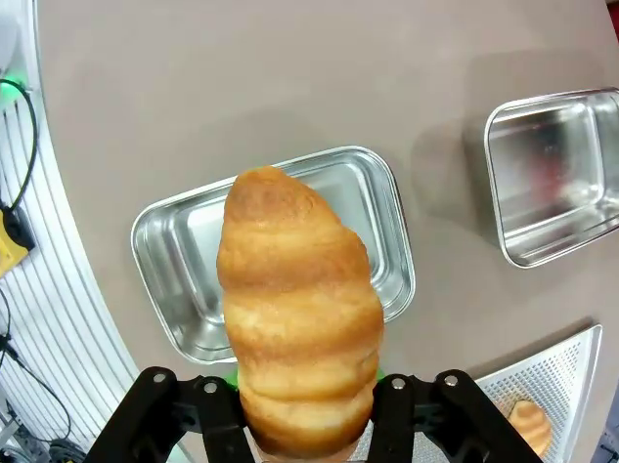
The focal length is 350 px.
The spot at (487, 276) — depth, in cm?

Approx. 30.0 cm.

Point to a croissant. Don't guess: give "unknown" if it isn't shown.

(294, 320)

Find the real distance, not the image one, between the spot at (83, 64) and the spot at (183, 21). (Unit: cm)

Approx. 10.1 cm.

